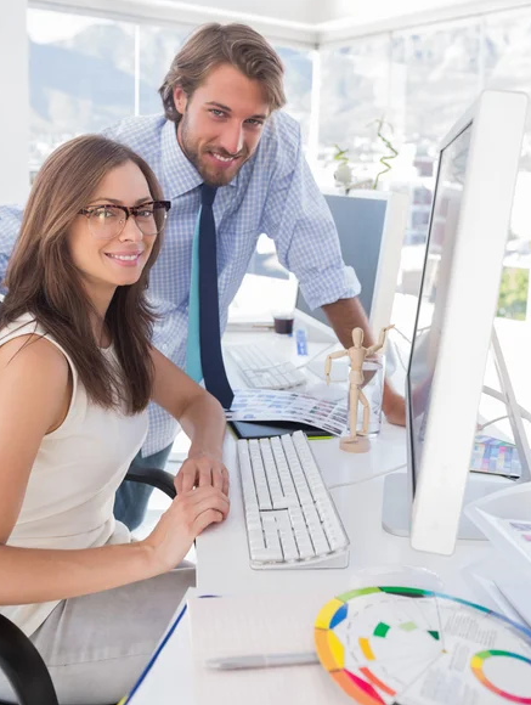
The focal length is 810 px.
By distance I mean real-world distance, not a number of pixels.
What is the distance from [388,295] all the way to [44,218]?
1024 millimetres

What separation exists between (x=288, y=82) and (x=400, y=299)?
1458 millimetres

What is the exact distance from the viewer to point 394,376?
2149mm

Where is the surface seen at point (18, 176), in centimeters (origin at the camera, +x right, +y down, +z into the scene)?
(-111, -79, 364)

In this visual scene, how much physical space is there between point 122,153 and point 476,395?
816 mm

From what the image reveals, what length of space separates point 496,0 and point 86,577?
3.69 m

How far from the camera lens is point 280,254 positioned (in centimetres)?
218

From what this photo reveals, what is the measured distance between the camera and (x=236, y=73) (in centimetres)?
188

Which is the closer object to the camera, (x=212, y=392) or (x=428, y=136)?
(x=212, y=392)

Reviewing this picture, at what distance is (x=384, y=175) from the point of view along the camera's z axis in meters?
4.59

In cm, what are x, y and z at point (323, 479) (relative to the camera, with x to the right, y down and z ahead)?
(10, 21, 136)

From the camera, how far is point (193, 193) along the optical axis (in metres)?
2.03

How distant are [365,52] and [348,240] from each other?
8.94ft

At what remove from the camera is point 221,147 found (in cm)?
194

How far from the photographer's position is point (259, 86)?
1885 millimetres

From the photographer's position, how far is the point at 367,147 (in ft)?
15.4

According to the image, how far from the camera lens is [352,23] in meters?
4.43

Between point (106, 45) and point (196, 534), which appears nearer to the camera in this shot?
point (196, 534)

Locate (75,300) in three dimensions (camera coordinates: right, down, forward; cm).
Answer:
(-31, -8, 133)

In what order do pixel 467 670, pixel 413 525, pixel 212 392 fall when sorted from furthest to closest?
1. pixel 212 392
2. pixel 413 525
3. pixel 467 670

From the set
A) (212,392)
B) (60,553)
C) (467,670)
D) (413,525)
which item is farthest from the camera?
(212,392)

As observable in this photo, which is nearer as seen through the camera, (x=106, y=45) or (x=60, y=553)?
(x=60, y=553)

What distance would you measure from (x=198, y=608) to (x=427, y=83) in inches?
158
